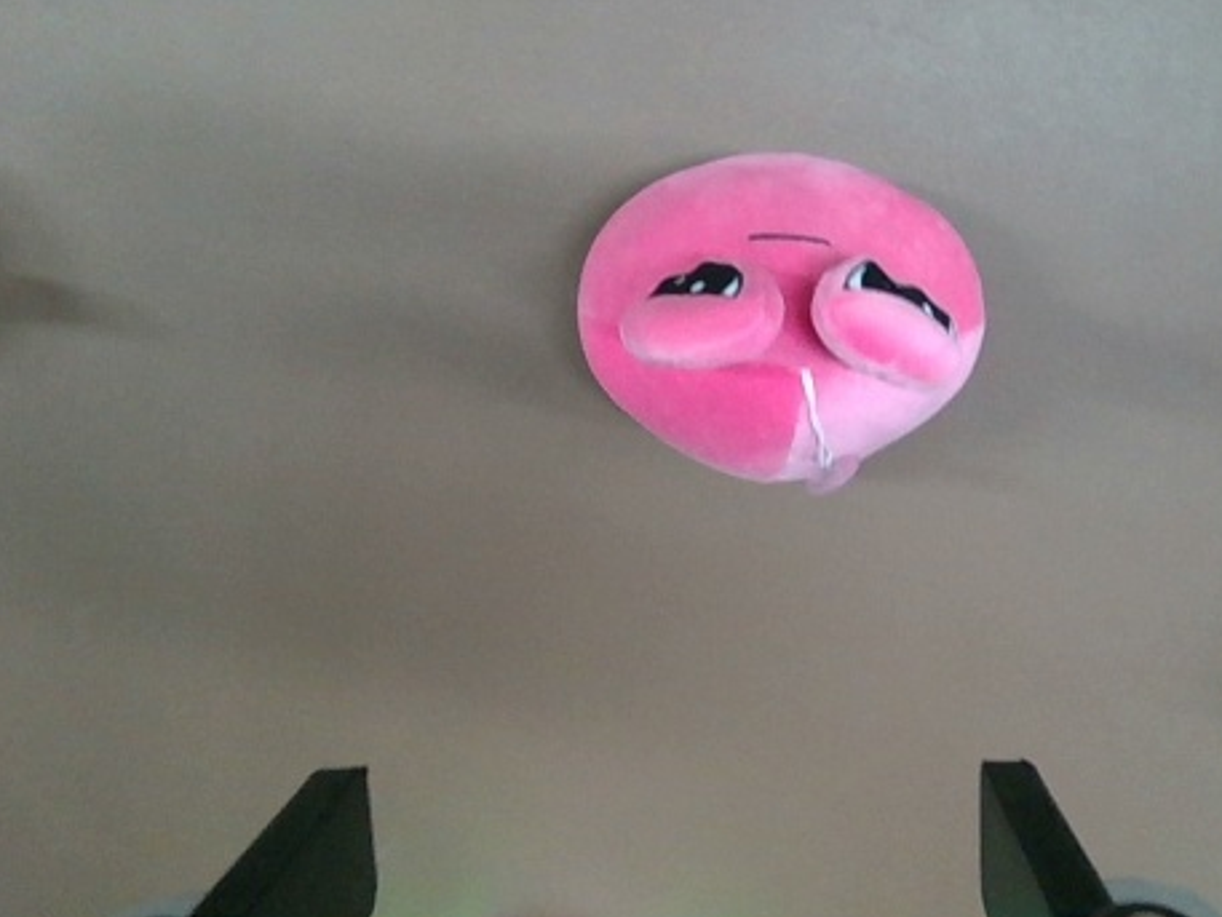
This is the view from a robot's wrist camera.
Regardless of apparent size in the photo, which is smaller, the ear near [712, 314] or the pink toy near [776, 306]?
The ear

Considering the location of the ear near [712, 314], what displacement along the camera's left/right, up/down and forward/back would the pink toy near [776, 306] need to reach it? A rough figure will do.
Left by 23 mm; down by 4 mm; back by 15 mm

